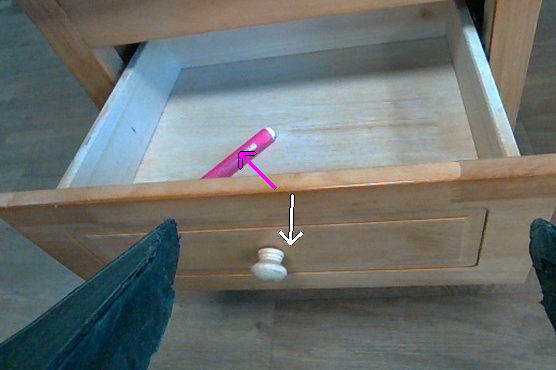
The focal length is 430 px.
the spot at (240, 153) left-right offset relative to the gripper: Left by 3 in
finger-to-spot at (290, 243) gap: 8 in
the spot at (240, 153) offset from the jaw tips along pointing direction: 11 in
